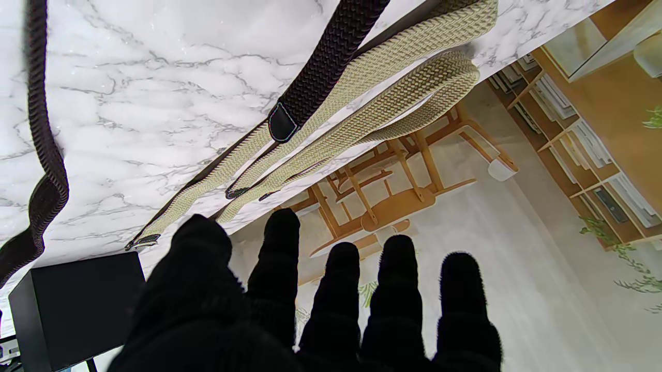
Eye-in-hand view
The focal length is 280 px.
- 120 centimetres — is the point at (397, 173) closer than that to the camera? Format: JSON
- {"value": true}
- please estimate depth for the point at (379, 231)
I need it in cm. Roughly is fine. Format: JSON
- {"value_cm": 67}
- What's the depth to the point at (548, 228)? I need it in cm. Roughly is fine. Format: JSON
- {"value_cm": 55}
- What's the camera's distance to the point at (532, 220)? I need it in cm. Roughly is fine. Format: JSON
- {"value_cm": 56}
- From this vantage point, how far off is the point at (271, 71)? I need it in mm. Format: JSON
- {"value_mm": 224}
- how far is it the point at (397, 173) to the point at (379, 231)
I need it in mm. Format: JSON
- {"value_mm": 143}
